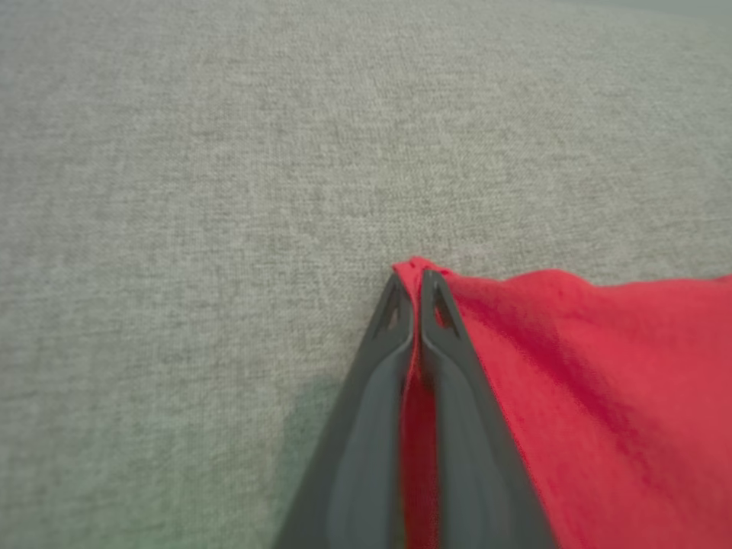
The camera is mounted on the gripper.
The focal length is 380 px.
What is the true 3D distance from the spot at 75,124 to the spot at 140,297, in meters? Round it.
0.06
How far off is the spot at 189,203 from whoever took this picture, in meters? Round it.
0.10
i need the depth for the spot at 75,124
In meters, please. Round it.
0.11
